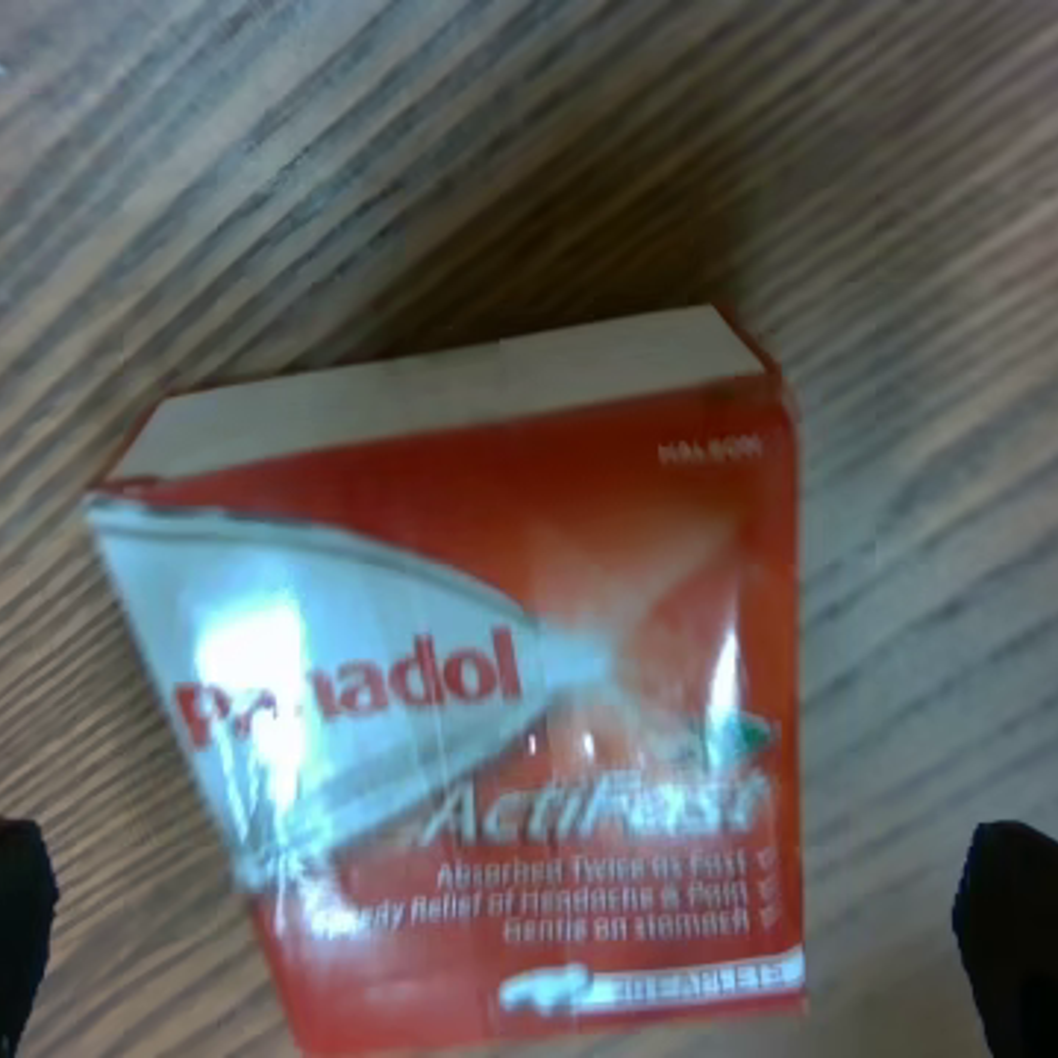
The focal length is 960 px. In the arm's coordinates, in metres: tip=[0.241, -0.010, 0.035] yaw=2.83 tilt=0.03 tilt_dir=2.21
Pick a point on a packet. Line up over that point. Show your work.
Packet: at (451, 545)
Where the gripper would land: (487, 782)
Offset right in the image ~ -0.004 m
Offset up in the image ~ 0.029 m
Image right, in the arm's axes = (cos(yaw), sin(yaw)) = (cos(2.83), sin(2.83)) = (-0.952, 0.307)
Image up, in the arm's axes = (-sin(yaw), cos(yaw)) = (-0.307, -0.952)
Move = offset right * image right + offset up * image up = -0.004 * (-0.952, 0.307) + 0.029 * (-0.307, -0.952) = (-0.005, -0.029) m
Goal = tip + move = (0.241, -0.010) + (-0.005, -0.029) = (0.236, -0.039) m
Length of the move = sqrt((-0.005)**2 + (-0.029)**2) = 0.029 m
Lined up before moving (within 0.02 m)? 0.029 >= 0.02, so no
